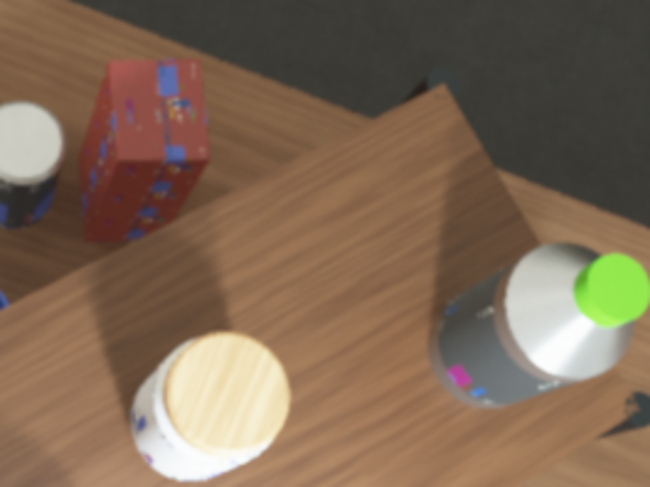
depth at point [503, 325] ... 58 centimetres
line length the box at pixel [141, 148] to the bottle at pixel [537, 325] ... 37 centimetres
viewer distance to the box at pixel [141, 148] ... 84 centimetres
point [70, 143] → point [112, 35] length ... 11 centimetres
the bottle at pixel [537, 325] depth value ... 57 centimetres
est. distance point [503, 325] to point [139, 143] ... 35 centimetres
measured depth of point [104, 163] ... 89 centimetres
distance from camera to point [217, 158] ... 107 centimetres
